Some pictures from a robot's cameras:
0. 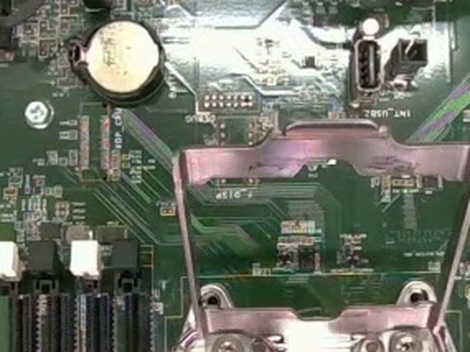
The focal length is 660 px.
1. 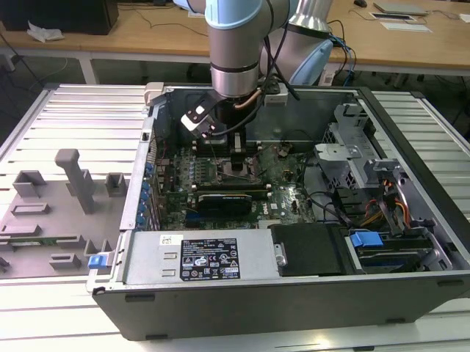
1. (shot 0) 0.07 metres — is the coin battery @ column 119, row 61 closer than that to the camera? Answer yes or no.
no
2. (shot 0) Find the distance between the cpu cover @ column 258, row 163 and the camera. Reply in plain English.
The camera is 0.178 metres from the cpu cover @ column 258, row 163.
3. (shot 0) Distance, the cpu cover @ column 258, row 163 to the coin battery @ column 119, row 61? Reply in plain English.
roughly 0.046 metres
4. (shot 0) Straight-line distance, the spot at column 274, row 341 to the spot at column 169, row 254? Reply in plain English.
Looks like 0.037 metres.
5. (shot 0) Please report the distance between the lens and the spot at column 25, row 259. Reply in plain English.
It's 0.169 metres away.
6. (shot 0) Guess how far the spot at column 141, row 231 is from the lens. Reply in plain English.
It's roughly 0.179 metres from the lens.
